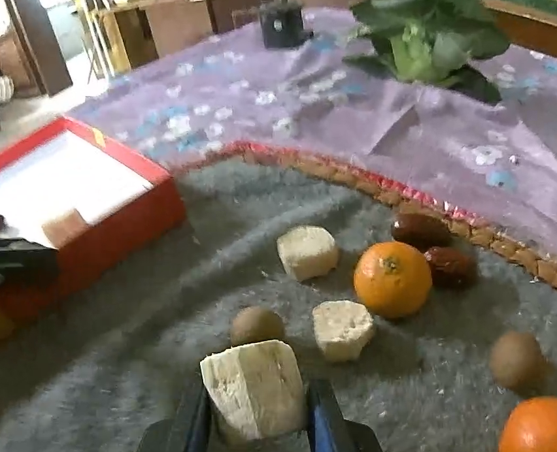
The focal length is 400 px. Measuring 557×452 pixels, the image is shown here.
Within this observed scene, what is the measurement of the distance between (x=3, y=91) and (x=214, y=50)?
9.624 ft

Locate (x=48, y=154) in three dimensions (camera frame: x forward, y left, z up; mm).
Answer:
(365, 235, 82)

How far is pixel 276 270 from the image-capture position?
202mm

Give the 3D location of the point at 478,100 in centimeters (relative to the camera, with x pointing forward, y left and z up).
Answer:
(33.9, -19.0, 12.5)

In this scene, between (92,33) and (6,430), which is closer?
(6,430)

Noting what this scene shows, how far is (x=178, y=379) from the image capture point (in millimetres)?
159

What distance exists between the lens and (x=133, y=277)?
0.209 m

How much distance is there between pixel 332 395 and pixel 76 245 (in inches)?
6.29

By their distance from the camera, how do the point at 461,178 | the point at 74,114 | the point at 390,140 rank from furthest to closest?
the point at 74,114 → the point at 390,140 → the point at 461,178

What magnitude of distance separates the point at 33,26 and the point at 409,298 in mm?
4009

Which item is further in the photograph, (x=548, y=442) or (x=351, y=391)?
(x=351, y=391)

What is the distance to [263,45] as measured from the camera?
21.35 inches

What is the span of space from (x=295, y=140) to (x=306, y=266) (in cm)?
14.4

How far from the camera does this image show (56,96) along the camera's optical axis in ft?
10.626

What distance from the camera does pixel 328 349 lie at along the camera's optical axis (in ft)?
0.503

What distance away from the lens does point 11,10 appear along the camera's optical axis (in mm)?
2712

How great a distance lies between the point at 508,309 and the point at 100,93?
0.500 m

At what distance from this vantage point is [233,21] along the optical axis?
4.729ft

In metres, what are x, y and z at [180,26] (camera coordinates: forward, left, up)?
(1.530, 0.395, 0.862)

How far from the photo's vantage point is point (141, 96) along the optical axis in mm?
450

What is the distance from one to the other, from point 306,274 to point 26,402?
0.495ft

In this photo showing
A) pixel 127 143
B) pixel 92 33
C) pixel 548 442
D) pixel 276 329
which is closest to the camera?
pixel 548 442

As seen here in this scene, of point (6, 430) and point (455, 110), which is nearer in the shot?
point (6, 430)
